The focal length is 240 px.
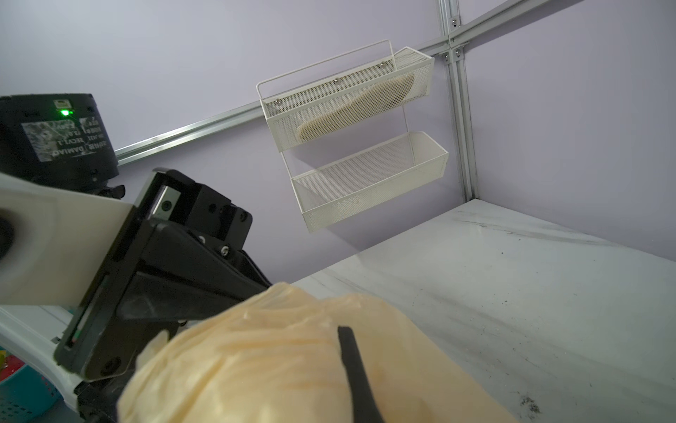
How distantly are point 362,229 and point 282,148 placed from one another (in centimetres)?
32.8

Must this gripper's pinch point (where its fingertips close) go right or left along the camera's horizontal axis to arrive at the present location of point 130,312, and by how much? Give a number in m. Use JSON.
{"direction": "left", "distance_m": 0.091}

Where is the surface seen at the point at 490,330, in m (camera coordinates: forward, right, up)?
(0.336, 0.222, -0.166)

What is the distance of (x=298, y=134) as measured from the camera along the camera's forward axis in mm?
441

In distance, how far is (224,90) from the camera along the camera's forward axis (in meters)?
0.508

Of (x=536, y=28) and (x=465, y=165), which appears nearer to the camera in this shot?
(x=536, y=28)

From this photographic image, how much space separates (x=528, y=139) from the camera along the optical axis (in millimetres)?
500

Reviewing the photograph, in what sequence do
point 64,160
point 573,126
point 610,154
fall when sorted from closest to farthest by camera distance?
1. point 64,160
2. point 610,154
3. point 573,126

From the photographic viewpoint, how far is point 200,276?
11.5cm

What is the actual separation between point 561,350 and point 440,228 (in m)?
0.334

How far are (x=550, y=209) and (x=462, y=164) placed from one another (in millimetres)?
233

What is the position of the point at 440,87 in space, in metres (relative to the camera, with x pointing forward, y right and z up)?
(0.618, 0.277, 0.285)

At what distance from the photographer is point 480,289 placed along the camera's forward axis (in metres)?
0.402

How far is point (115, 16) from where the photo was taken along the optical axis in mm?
439

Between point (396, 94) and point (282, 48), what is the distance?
0.267m

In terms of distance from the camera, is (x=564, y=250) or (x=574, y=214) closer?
(x=564, y=250)

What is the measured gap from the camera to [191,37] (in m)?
0.473

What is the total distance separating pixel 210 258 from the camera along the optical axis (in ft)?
0.384

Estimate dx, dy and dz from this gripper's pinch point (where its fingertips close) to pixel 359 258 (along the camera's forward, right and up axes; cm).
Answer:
(50.8, 6.5, -7.7)

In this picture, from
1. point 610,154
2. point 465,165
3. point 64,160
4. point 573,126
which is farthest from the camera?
point 465,165

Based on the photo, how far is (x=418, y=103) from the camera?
61.4 cm

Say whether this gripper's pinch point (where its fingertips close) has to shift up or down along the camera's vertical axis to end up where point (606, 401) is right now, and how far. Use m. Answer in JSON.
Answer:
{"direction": "down", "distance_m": 0.134}

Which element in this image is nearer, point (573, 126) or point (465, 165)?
point (573, 126)

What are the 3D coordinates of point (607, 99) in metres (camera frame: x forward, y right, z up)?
(0.364, 0.420, 0.150)

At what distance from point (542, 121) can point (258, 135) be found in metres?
0.584

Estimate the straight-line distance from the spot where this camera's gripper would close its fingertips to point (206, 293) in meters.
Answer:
0.064

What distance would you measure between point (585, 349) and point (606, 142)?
0.306m
